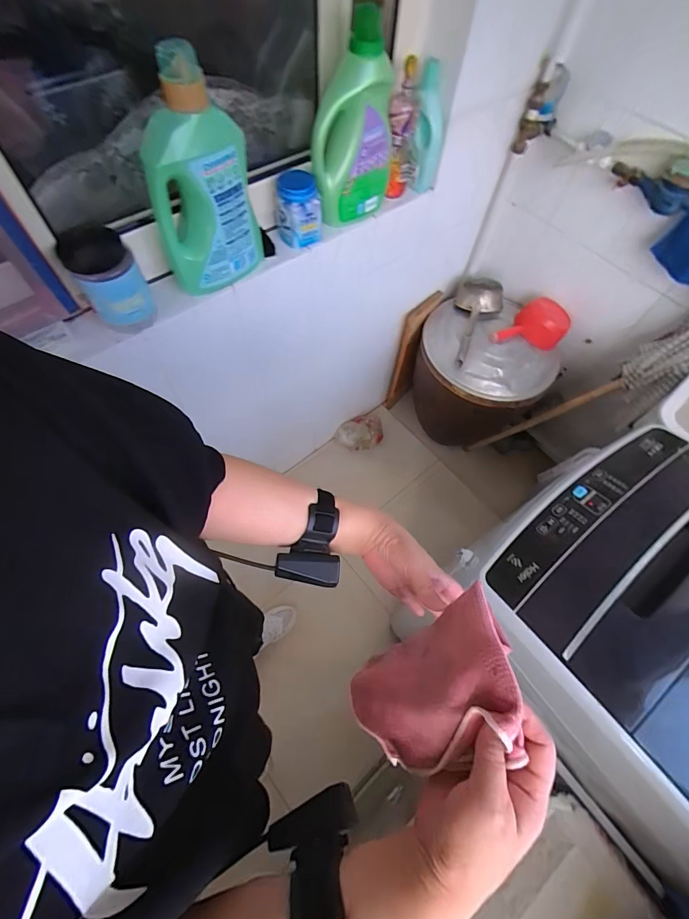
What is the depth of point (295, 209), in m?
0.801
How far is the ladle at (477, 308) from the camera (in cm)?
133.5
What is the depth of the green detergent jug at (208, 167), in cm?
65.4
